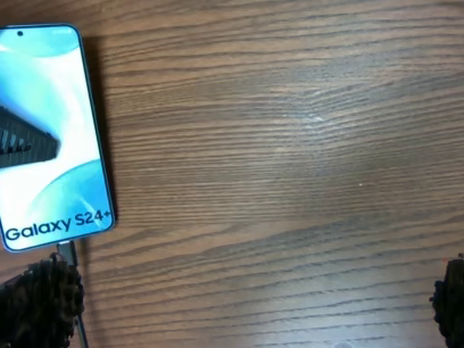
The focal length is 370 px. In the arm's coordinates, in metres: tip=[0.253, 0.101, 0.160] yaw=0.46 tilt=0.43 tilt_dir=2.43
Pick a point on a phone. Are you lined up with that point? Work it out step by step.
Phone: pixel (22, 59)
Going straight down, the gripper lands at: (308, 182)
Error right in the image ≈ -0.206 m
Error up in the image ≈ 0.087 m
Image right, in the arm's axes = (cos(yaw), sin(yaw)) = (cos(0.46), sin(0.46)) = (0.896, 0.444)
Image up, in the arm's axes = (-sin(yaw), cos(yaw)) = (-0.444, 0.896)
Move = error right · image right + error up · image up = -0.206 · (0.896, 0.444) + 0.087 · (-0.444, 0.896) = (-0.223, -0.014) m
Target = tip + move = (0.253, 0.101) + (-0.223, -0.014) = (0.030, 0.087) m
Length of the move = √((-0.223)² + (-0.014)²) = 0.223 m
Lined up (within 0.02 m)? 0.223 ≥ 0.02, so no
